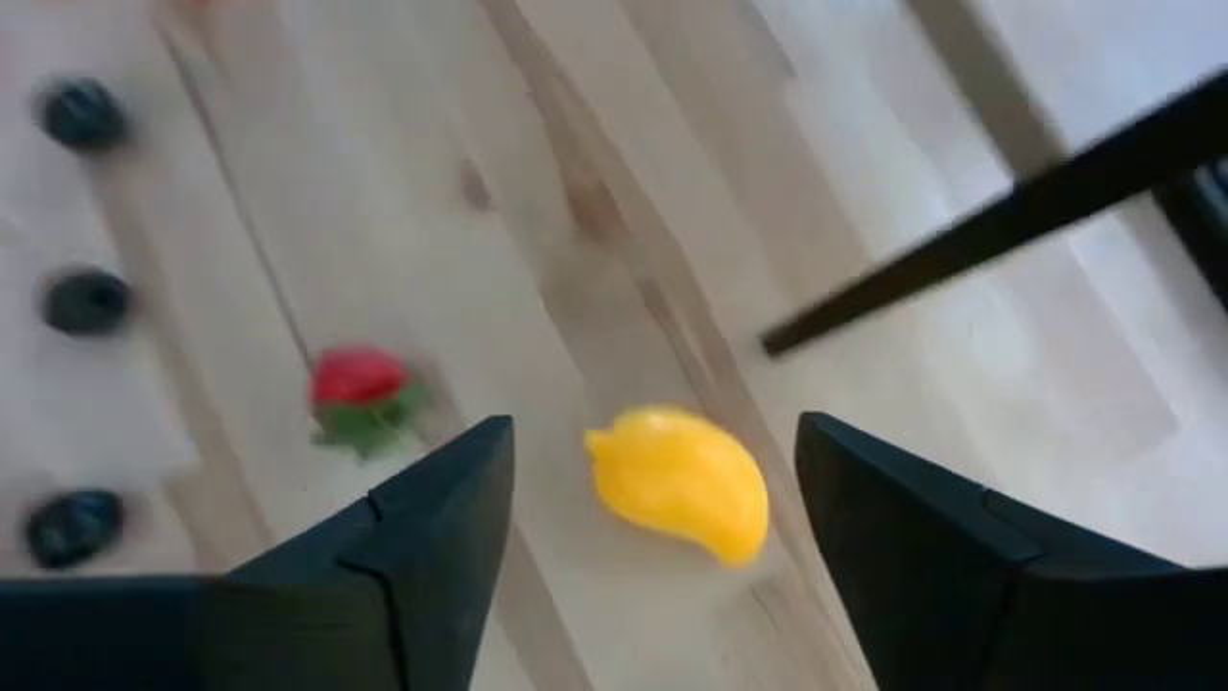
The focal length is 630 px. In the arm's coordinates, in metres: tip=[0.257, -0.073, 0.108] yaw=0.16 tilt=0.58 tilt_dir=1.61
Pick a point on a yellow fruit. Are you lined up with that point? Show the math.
Yellow fruit: pixel (676, 478)
Where the gripper would land: (621, 462)
Offset right in the image ≈ 0.017 m
Offset up in the image ≈ -0.006 m
Image right, in the arm's axes = (cos(yaw), sin(yaw)) = (cos(0.16), sin(0.16)) = (0.987, 0.159)
Image up, in the arm's axes = (-sin(yaw), cos(yaw)) = (-0.159, 0.987)
Move = offset right × image right + offset up × image up = 0.017 × (0.987, 0.159) + (-0.006) × (-0.159, 0.987) = (0.018, -0.003) m
New position = tip + move = (0.257, -0.073) + (0.018, -0.003) = (0.275, -0.076) m
Distance to move = √(0.018² + (-0.003)²) = 0.018 m
Lined up (within 0.02 m)? 0.018 < 0.02, so yes
